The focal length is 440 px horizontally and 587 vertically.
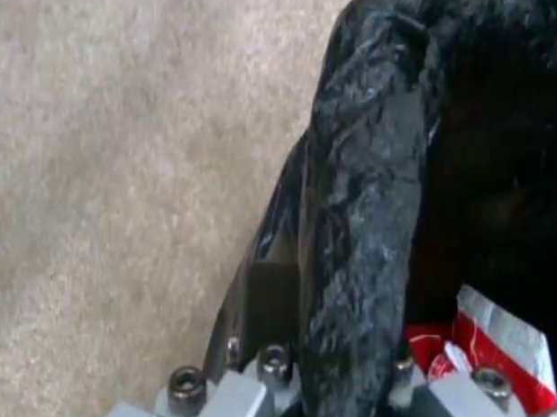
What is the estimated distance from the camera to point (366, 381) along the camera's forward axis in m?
0.092

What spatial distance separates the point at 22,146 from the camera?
0.321 m

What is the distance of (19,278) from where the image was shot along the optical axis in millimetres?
300

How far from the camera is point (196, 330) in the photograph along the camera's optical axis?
1.101 feet

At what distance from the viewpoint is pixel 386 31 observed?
0.120 m

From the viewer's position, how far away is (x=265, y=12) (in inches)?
16.97

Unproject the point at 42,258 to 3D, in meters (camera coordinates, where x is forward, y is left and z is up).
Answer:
(0.309, 0.171, -0.027)

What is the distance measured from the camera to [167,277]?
1.111 feet

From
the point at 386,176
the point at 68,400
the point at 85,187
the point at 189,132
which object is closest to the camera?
the point at 386,176

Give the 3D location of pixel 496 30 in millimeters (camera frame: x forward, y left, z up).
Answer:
(137, -66, 40)

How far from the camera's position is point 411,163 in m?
0.107

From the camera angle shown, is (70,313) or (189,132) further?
(189,132)

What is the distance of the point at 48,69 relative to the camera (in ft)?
1.125

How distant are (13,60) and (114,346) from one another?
18.2 cm

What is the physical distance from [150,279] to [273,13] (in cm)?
22.7

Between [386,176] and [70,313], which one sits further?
[70,313]

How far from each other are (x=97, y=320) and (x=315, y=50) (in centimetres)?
27.9

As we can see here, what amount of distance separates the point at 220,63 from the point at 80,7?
0.392ft

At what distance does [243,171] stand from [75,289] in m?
0.154

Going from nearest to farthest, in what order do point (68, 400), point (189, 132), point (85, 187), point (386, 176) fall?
point (386, 176)
point (68, 400)
point (85, 187)
point (189, 132)

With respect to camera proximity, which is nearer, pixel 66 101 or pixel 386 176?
pixel 386 176

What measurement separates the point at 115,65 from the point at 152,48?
34mm

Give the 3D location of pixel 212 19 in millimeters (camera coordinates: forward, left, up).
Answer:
(408, 61, 129)
